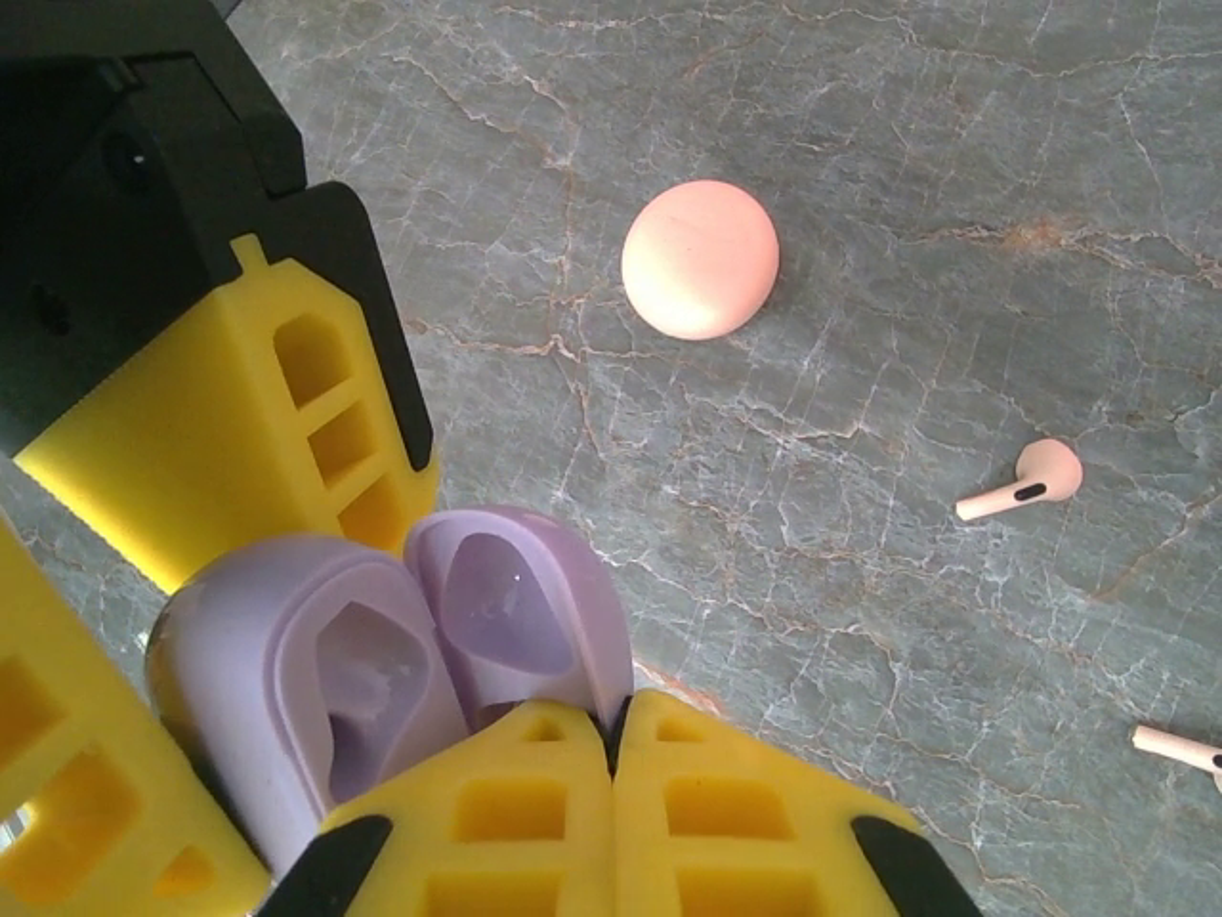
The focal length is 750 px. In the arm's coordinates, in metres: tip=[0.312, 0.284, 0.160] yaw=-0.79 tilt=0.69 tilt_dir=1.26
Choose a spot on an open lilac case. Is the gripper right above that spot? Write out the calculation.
Open lilac case: pixel (316, 669)
Going straight down, the gripper lands at: (788, 632)
Offset right in the image: about -0.016 m
Offset up in the image: about 0.012 m, ignoring height (the point only appears below the landing spot because of the viewpoint)
Image right, in the arm's axes = (cos(yaw), sin(yaw)) = (cos(-0.79), sin(-0.79)) = (0.704, -0.710)
Image up, in the arm's axes = (-sin(yaw), cos(yaw)) = (0.710, 0.704)
Move = offset right * image right + offset up * image up = -0.016 * (0.704, -0.710) + 0.012 * (0.710, 0.704) = (-0.003, 0.020) m
Goal = tip + move = (0.312, 0.284) + (-0.003, 0.020) = (0.309, 0.304) m
Length of the move = sqrt((-0.003)^2 + 0.020^2) = 0.02022 m
Lined up (within 0.02 m)? 0.02022 >= 0.02, so no
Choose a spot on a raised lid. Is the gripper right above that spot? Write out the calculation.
Raised lid: pixel (516, 593)
Going straight down, the gripper lands at: (788, 632)
Offset right in the image: about -0.006 m
Offset up in the image: about 0.018 m
Image right, in the arm's axes = (cos(yaw), sin(yaw)) = (cos(-0.79), sin(-0.79)) = (0.704, -0.710)
Image up, in the arm's axes = (-sin(yaw), cos(yaw)) = (0.710, 0.704)
Move = offset right * image right + offset up * image up = -0.006 * (0.704, -0.710) + 0.018 * (0.710, 0.704) = (0.009, 0.017) m
Goal = tip + move = (0.312, 0.284) + (0.009, 0.017) = (0.321, 0.301) m
Length of the move = sqrt(0.009^2 + 0.017^2) = 0.019 m
Lined up (within 0.02 m)? 0.019 < 0.02, so yes
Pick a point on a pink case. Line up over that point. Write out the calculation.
Pink case: pixel (699, 258)
Going straight down, the gripper lands at: (788, 632)
Offset right in the image: about -0.019 m
Offset up in the image: about 0.112 m
Image right, in the arm's axes = (cos(yaw), sin(yaw)) = (cos(-0.79), sin(-0.79)) = (0.704, -0.710)
Image up, in the arm's axes = (-sin(yaw), cos(yaw)) = (0.710, 0.704)
Move = offset right * image right + offset up * image up = -0.019 * (0.704, -0.710) + 0.112 * (0.710, 0.704) = (0.066, 0.092) m
Goal = tip + move = (0.312, 0.284) + (0.066, 0.092) = (0.378, 0.376) m
Length of the move = sqrt(0.066^2 + 0.092^2) = 0.113 m
Lined up before moving (within 0.02 m)? 0.113 >= 0.02, so no
